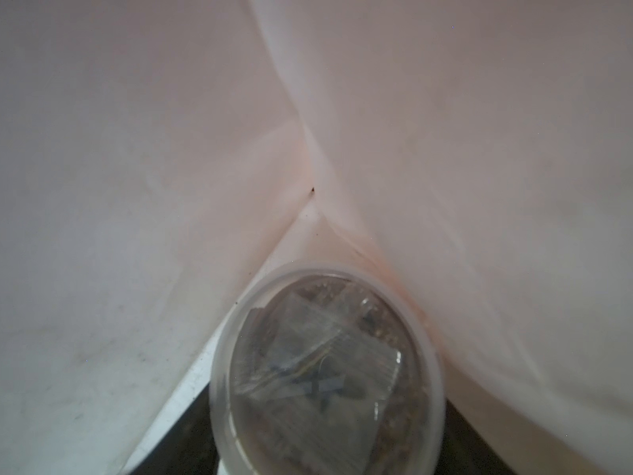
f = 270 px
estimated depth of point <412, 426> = 7.7 centimeters
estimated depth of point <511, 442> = 11.6 centimeters
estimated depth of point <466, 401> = 12.6 centimeters
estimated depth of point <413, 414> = 7.8 centimeters
